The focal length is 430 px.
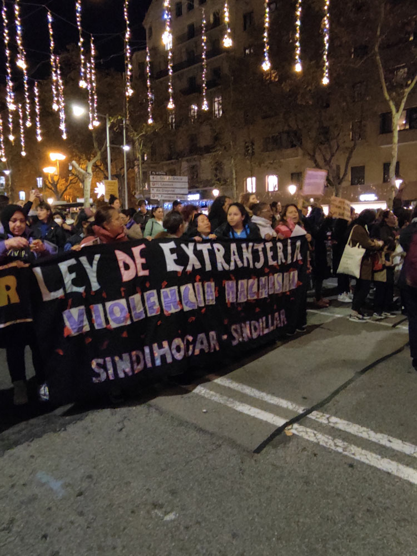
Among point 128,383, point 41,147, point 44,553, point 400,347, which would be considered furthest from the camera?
point 41,147

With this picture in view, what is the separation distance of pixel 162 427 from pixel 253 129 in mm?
35035

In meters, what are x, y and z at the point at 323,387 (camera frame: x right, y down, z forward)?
(1.17, 1.11, 4.40)

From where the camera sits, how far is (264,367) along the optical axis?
4.97 meters

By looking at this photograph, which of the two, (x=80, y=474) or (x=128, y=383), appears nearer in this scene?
(x=80, y=474)

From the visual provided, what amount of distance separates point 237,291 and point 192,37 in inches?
1837

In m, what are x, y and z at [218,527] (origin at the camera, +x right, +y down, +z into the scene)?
(0.06, 1.43, 2.47)

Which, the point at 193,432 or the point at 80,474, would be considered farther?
the point at 193,432

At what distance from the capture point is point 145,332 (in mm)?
4223

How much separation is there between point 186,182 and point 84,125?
74.4 ft

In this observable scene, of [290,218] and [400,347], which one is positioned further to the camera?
[290,218]

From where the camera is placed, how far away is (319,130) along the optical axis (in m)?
26.0

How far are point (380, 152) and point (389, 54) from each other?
24.9ft

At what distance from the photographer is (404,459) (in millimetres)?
3139

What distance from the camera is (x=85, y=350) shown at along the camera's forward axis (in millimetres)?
3861

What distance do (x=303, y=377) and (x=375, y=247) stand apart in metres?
3.20

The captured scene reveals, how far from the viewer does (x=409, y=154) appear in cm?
2833

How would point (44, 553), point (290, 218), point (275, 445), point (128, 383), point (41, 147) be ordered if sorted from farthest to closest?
point (41, 147), point (290, 218), point (128, 383), point (275, 445), point (44, 553)

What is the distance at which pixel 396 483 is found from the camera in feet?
9.37

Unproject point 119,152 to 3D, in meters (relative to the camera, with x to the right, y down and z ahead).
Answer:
(-9.26, -13.15, 45.12)

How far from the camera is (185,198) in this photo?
45.3 feet

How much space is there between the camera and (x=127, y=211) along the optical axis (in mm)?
8914

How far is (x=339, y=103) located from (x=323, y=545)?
25.5m
